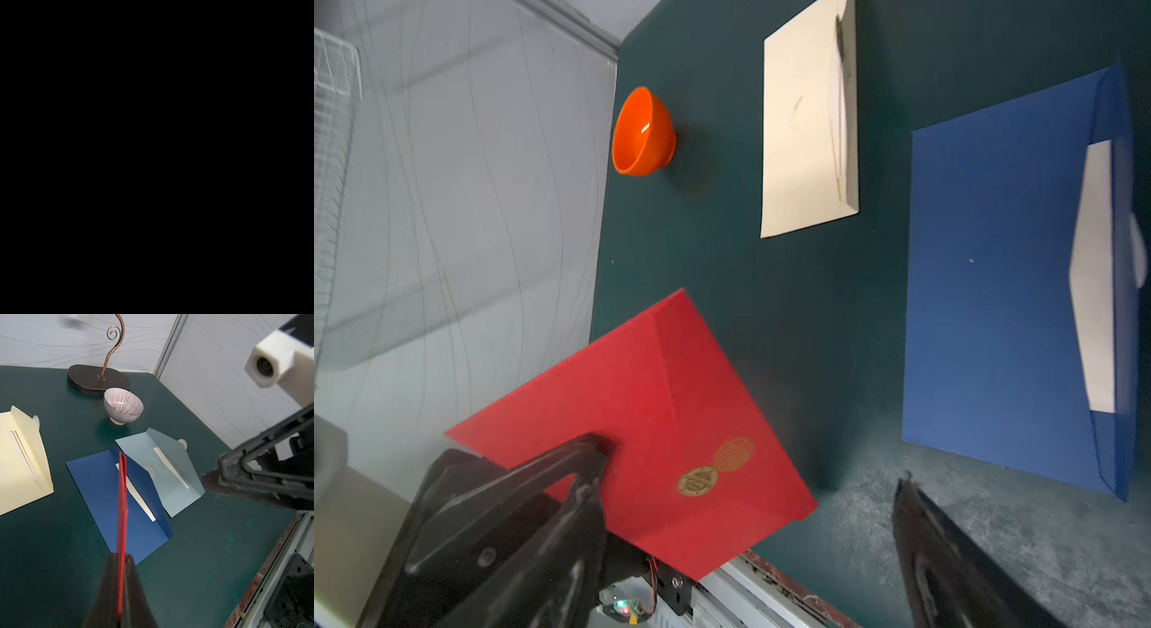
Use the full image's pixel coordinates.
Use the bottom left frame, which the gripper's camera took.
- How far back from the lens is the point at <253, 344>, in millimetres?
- 601 mm
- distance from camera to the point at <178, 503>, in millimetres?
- 405 mm
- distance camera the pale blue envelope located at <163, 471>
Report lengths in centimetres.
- 44.1 cm
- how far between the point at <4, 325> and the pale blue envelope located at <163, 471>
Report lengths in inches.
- 20.7 in
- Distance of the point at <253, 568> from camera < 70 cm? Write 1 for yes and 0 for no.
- 1
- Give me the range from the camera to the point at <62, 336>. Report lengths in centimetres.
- 46.8 cm
